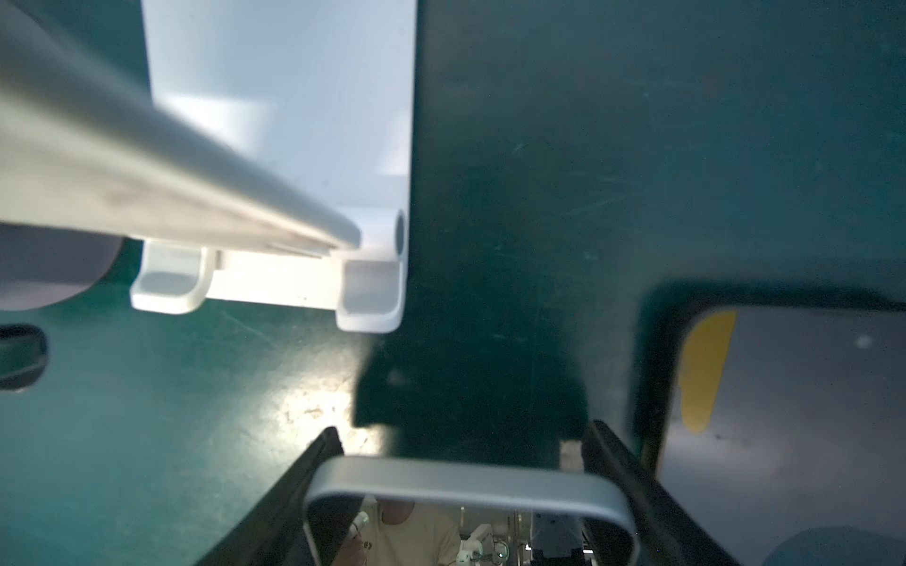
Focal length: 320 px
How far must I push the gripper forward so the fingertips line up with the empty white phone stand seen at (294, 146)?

about 2.7 centimetres

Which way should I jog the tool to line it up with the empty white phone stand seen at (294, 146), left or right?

left

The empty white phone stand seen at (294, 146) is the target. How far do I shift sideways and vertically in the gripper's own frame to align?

4.2 centimetres left and 7.5 centimetres up

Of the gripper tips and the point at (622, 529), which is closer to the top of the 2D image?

the gripper tips

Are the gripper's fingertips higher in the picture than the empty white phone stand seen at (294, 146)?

no

